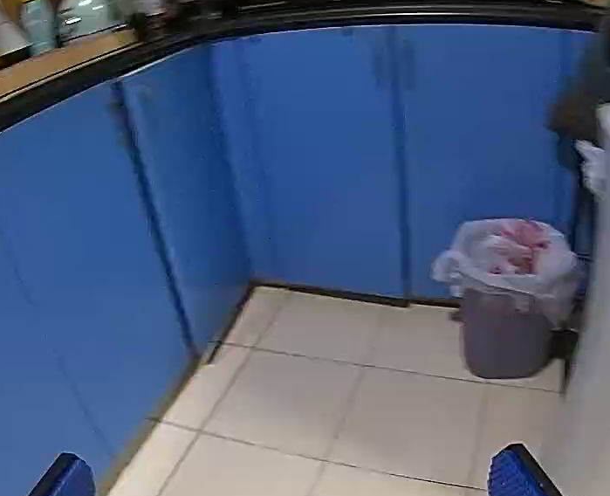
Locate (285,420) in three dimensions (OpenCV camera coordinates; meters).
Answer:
(-0.041, 0.373, 1.124)

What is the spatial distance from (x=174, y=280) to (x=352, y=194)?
1.561 ft

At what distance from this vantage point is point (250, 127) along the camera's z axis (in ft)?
4.324

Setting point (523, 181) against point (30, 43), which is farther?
point (30, 43)

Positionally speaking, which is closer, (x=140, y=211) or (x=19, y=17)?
(x=140, y=211)

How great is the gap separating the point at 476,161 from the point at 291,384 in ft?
2.186

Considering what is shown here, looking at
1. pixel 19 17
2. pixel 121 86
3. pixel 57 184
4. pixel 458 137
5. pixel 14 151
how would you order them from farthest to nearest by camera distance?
pixel 19 17 → pixel 458 137 → pixel 121 86 → pixel 57 184 → pixel 14 151

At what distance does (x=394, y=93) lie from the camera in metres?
1.143

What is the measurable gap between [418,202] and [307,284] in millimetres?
422

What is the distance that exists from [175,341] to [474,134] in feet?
2.708

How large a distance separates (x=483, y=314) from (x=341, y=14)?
2.325ft

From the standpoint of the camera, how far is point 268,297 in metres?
1.548

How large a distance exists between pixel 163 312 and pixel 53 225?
385 millimetres

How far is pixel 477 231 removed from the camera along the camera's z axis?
1157 millimetres

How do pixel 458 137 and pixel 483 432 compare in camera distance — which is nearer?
pixel 483 432

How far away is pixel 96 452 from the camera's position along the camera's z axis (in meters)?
0.954

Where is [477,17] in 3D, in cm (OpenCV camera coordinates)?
(35.4, -48.2, 99.8)

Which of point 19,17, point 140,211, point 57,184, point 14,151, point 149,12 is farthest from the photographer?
point 149,12

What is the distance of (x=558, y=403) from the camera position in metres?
1.058

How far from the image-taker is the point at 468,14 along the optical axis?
100.3cm

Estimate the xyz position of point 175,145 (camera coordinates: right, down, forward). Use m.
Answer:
(-0.281, -0.228, 1.144)

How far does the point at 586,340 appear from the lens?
2.212 feet

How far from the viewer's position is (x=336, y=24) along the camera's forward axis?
1107 mm
